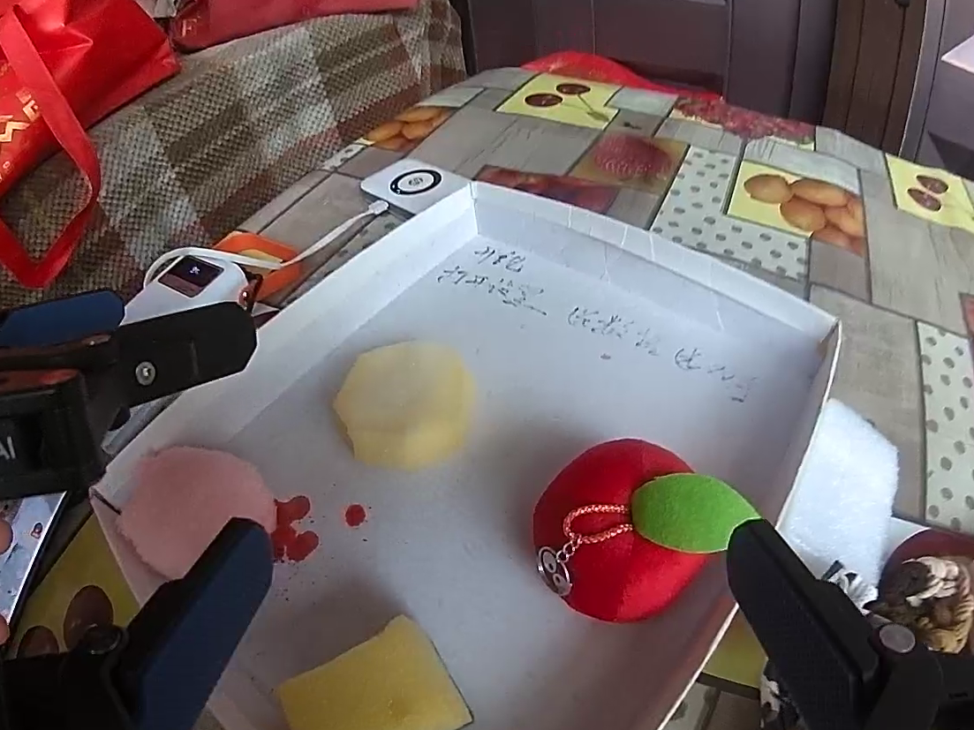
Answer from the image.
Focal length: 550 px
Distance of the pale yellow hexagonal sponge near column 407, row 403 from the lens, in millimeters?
About 247 mm from the camera.
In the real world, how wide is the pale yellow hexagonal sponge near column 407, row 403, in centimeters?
6.6 cm or so.
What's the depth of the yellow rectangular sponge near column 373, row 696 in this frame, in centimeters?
Maybe 15.6 cm.
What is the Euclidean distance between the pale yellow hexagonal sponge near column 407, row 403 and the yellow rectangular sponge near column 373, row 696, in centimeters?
Looks like 13.1 cm.
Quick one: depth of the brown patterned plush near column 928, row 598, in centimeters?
The brown patterned plush near column 928, row 598 sits about 16.2 cm away.
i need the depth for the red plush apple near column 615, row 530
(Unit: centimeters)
Estimated at 17.3 cm.
